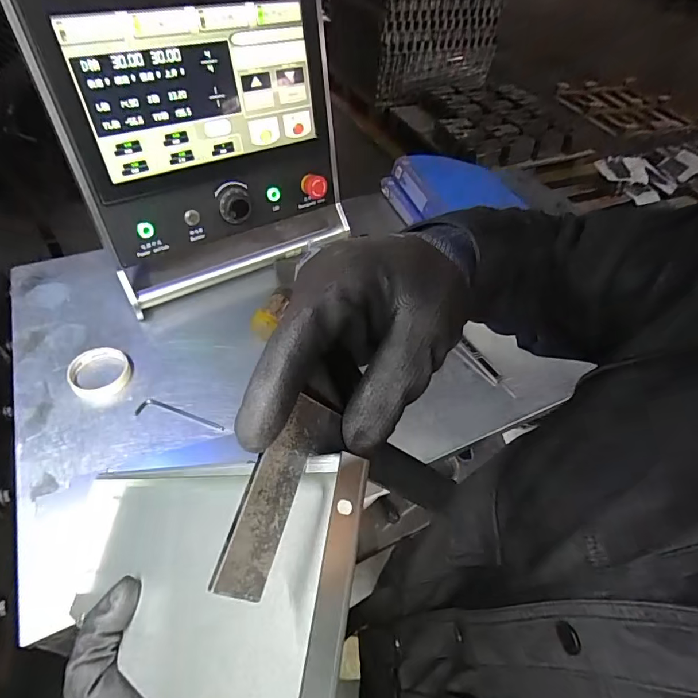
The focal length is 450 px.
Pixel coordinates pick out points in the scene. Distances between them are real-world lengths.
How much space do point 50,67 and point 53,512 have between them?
0.550 m

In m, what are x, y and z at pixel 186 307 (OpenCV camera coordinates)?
(-0.286, -0.073, 0.790)

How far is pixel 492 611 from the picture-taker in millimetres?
284

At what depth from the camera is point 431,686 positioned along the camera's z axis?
1.171ft

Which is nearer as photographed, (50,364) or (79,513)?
(79,513)

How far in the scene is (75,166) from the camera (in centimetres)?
62.7

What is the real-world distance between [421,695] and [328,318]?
35.2cm

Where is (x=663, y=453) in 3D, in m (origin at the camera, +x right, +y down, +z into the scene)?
(0.164, 0.055, 0.233)

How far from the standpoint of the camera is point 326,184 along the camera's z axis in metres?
0.826

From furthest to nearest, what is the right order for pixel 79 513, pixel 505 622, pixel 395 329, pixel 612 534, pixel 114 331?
pixel 114 331
pixel 79 513
pixel 505 622
pixel 612 534
pixel 395 329

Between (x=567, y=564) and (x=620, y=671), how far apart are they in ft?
0.196

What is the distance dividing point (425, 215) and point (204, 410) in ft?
2.040

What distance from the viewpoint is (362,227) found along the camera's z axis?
0.956 metres

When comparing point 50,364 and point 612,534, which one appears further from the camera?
point 50,364

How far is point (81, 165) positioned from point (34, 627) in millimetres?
571

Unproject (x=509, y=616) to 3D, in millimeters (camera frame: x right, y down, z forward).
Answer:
(98, 163, 273)

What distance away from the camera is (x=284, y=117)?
2.482ft

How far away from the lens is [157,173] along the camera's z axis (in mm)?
680

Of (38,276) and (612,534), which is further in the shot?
(38,276)

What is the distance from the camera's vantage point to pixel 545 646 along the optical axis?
0.819ft

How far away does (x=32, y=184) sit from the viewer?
135.8 cm

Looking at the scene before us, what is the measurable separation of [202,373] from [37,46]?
1.505 feet

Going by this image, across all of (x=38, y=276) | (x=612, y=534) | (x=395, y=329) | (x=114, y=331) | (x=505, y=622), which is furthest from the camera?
(x=38, y=276)
